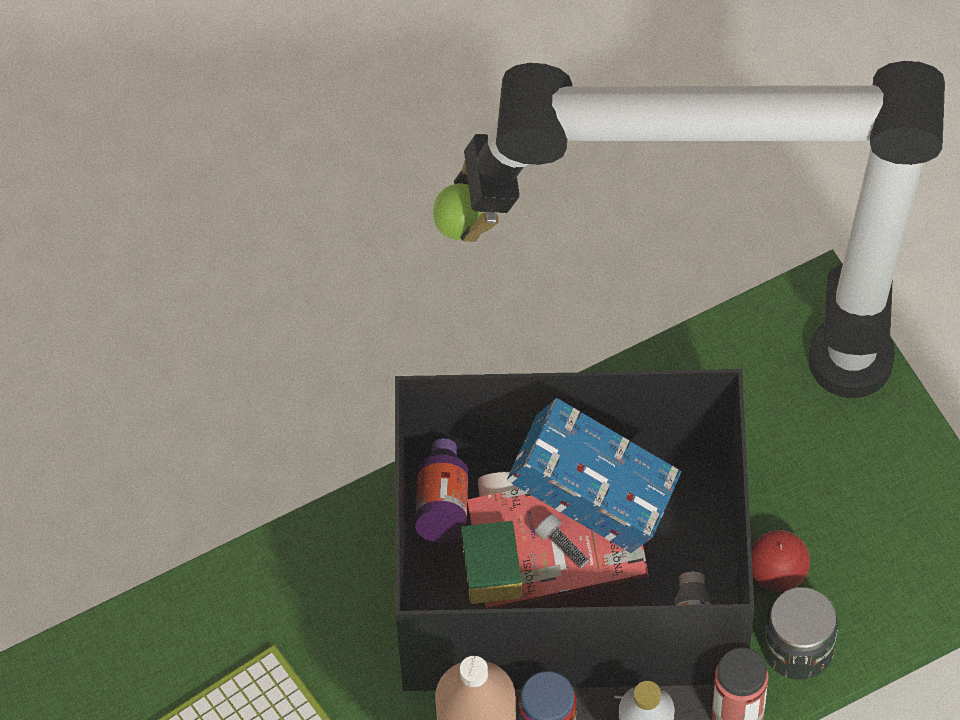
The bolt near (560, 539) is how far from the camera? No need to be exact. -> roughly 15 feet
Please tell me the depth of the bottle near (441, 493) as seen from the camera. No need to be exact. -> roughly 15 feet
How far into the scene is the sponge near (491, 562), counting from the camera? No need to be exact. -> roughly 14 feet
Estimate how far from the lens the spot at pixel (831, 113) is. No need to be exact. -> roughly 14 feet
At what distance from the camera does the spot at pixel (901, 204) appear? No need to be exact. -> roughly 14 feet
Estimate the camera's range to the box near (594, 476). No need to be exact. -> roughly 14 feet
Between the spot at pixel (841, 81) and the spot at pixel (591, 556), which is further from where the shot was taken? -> the spot at pixel (841, 81)
